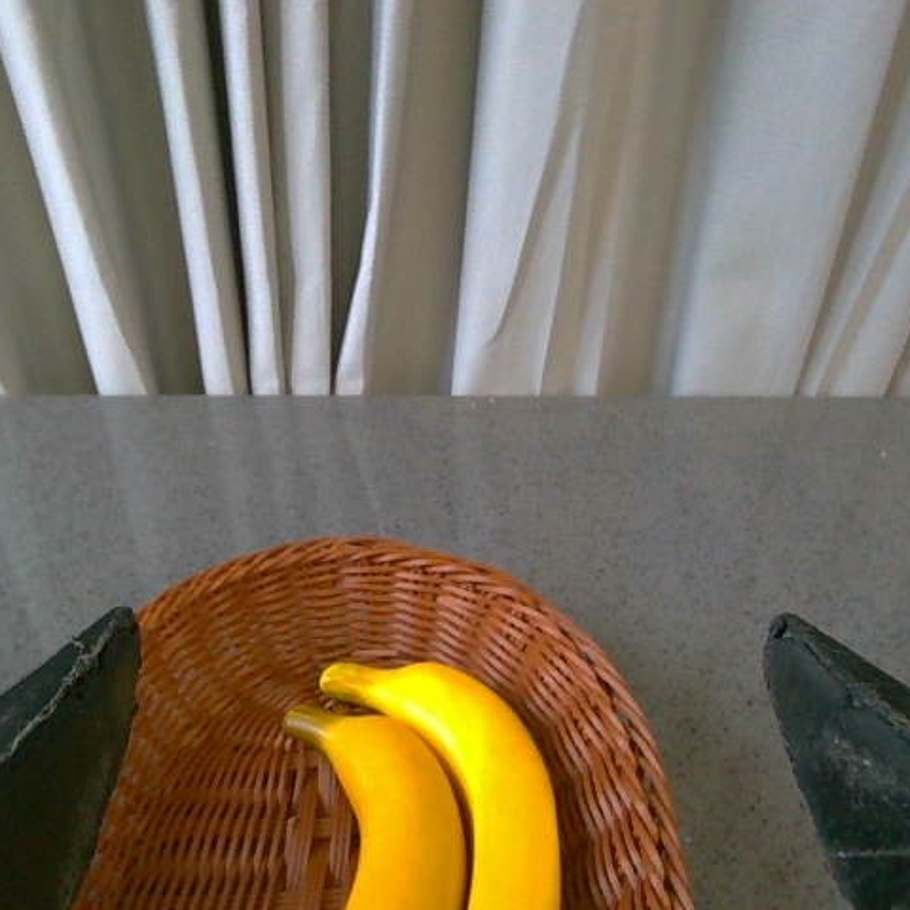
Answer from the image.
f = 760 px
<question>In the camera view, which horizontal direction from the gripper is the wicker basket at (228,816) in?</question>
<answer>left</answer>
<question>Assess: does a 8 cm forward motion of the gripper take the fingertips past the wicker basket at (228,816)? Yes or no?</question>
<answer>no</answer>
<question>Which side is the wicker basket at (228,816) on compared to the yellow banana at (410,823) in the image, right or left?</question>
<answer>left</answer>
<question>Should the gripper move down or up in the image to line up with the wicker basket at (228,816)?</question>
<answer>down</answer>
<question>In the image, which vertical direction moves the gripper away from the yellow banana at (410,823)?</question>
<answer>up</answer>
